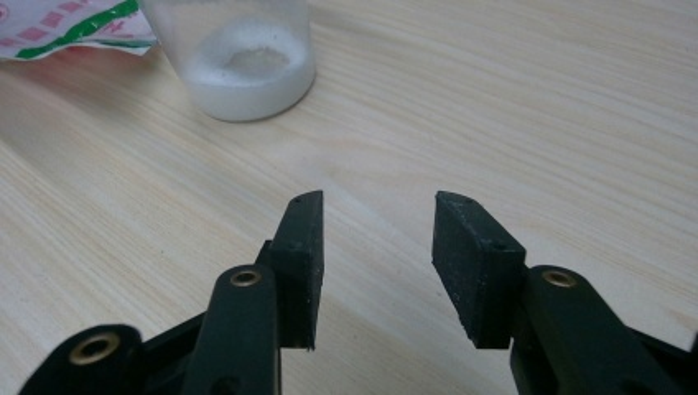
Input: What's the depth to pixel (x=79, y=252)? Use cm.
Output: The camera is 16.7 cm from pixel (x=79, y=252).
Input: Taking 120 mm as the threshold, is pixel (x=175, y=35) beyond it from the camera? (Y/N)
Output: Y
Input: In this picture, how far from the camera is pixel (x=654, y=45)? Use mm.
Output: Roughly 230 mm from the viewpoint.
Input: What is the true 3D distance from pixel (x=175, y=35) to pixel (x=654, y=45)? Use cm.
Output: About 28.6 cm apart.
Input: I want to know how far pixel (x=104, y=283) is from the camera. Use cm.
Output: Around 15.8 cm.
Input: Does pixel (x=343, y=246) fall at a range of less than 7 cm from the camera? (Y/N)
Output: N
